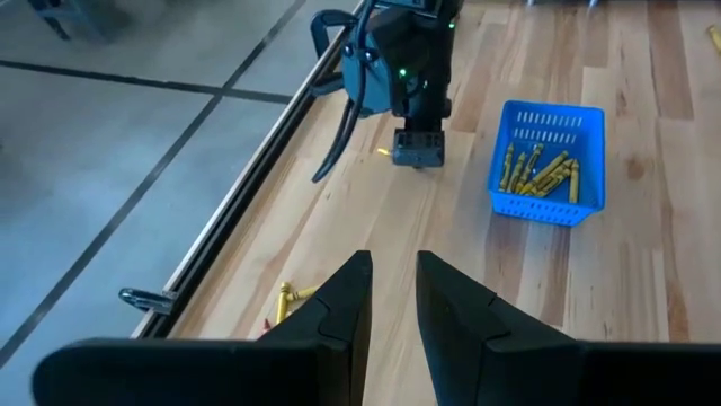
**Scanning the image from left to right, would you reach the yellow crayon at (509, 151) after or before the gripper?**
after

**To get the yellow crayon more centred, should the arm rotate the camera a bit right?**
yes

